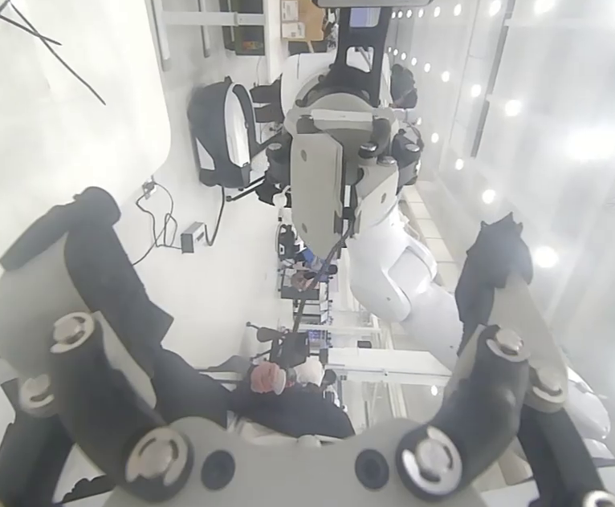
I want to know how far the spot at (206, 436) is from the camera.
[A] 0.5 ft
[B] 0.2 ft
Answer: B
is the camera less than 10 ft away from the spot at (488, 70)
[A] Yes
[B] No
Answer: B
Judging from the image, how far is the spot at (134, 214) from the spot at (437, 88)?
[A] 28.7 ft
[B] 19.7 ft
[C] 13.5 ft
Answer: B
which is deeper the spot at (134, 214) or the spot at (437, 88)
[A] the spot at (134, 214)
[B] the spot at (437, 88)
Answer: B
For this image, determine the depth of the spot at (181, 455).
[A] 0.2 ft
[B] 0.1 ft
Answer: A
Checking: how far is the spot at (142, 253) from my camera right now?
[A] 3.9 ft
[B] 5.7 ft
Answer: B
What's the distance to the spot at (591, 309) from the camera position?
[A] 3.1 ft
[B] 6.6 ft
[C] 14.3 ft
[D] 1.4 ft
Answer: C
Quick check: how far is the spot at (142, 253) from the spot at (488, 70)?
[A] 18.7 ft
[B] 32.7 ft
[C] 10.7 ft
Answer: A
